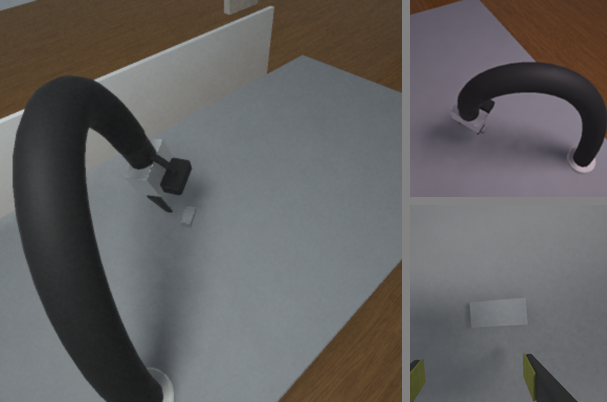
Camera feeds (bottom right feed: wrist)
[INFO] distance camera to the block at <498, 312>: 14.8 centimeters
[INFO] estimated depth of the spot at pixel <465, 243>: 17.1 centimeters
[INFO] camera depth of the spot at pixel <565, 245>: 16.0 centimeters
[INFO] direct distance the block at <498, 312>–the spot at pixel <465, 243>: 8.1 centimeters
